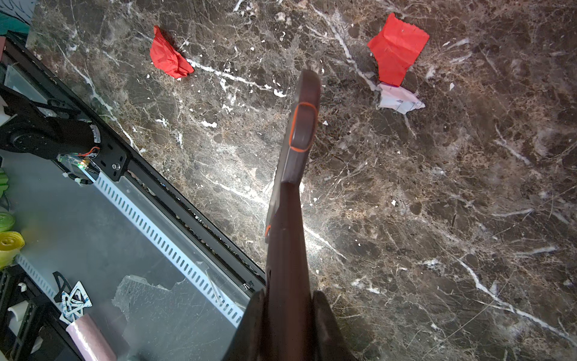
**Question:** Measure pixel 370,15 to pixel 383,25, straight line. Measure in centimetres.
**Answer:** Straight line: 2.2 centimetres.

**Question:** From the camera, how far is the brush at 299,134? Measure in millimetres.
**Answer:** Estimated at 136 millimetres.

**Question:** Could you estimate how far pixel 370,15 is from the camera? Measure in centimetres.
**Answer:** Its depth is about 27.6 centimetres.

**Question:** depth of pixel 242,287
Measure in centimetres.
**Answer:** Its depth is about 38.3 centimetres.

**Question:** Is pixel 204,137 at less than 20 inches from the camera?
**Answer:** yes

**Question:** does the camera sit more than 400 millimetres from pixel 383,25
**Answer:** no

